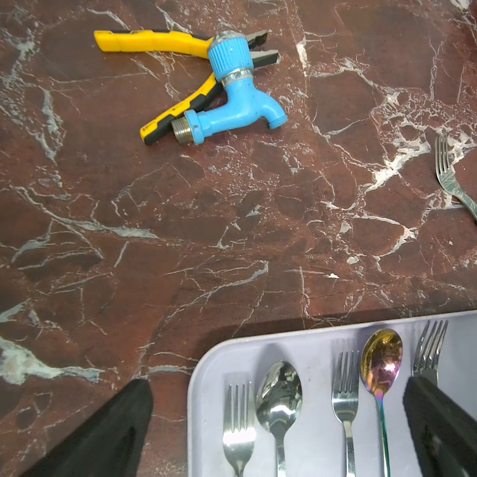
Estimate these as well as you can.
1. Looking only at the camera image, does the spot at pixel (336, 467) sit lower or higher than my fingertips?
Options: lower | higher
lower
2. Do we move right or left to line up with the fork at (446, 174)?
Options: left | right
right
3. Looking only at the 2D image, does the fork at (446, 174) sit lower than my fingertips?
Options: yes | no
no
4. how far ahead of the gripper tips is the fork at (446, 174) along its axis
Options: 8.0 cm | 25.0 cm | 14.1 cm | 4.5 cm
25.0 cm
